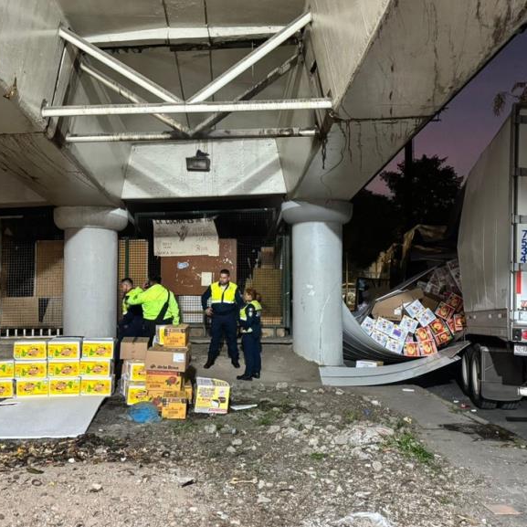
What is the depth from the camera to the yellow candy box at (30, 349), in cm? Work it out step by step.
Opposite edges: (13, 350), (47, 349)
True size parallel to the image plane ≈ 44.3 cm
Size in pixels = √((47 - 13)² + (350 - 349)²) = 34 px
Focal length ≈ 560 px
Distance from the camera = focal length × true size / size in pixels = 560 × 44.3 / 34 = 729.6 cm
